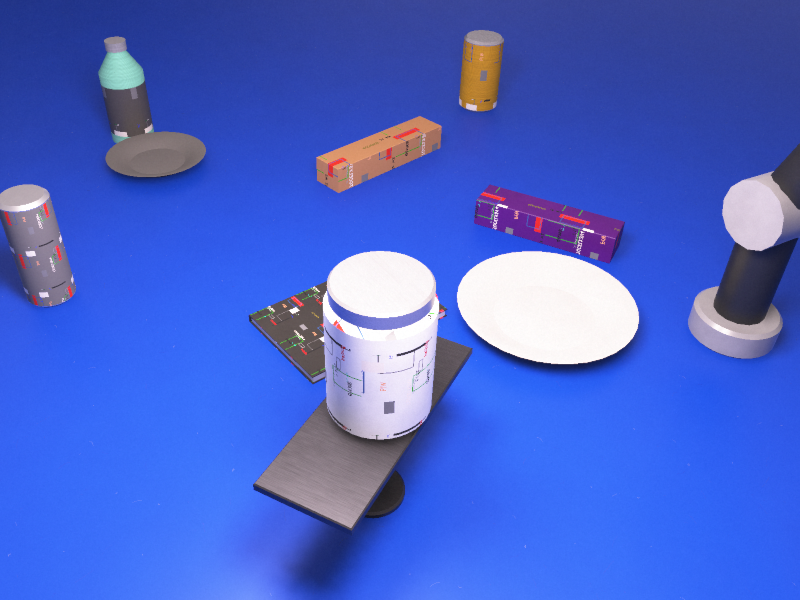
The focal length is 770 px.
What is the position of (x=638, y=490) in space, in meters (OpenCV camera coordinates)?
(0.217, 0.173, 0.700)

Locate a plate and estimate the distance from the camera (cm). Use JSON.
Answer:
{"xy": [548, 307], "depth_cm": 90.0}

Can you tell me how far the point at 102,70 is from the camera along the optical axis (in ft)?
3.708

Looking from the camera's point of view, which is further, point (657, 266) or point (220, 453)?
point (657, 266)

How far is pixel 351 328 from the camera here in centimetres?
53.2

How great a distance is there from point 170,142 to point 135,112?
0.215 ft

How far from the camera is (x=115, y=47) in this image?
43.83 inches

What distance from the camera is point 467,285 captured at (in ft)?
2.952

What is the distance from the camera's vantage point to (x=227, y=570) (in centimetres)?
62.3

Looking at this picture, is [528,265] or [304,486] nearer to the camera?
[304,486]

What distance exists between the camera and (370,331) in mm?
528

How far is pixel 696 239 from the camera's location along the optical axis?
103.2 cm

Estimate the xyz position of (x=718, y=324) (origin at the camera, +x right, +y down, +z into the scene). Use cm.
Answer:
(34.6, 2.7, 83.6)

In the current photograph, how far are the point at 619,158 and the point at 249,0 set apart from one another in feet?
3.279

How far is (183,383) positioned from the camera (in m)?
0.789

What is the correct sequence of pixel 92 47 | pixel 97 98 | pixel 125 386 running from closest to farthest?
1. pixel 125 386
2. pixel 97 98
3. pixel 92 47

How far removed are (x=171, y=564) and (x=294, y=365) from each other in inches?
9.80

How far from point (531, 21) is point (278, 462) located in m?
1.408
